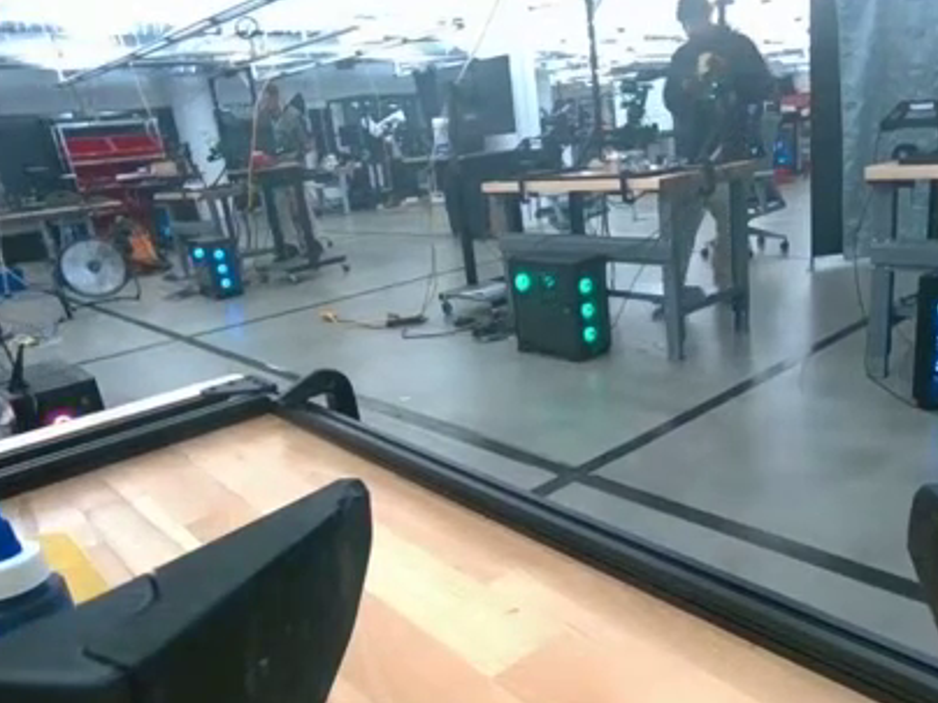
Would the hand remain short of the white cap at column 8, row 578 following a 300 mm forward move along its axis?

No

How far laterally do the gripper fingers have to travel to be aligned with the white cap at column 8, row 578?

255 mm to the left

